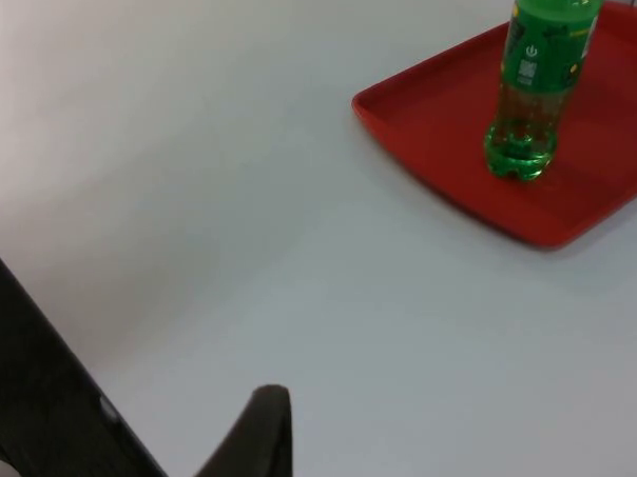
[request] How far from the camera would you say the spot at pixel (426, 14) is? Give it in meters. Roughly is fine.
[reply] 0.78
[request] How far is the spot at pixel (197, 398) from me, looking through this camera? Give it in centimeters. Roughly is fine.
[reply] 44
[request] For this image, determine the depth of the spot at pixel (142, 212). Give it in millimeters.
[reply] 561
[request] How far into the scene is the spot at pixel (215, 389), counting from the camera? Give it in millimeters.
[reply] 441
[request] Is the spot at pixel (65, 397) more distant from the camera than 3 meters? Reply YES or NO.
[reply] NO
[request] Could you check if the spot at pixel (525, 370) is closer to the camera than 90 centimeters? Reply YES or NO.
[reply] YES
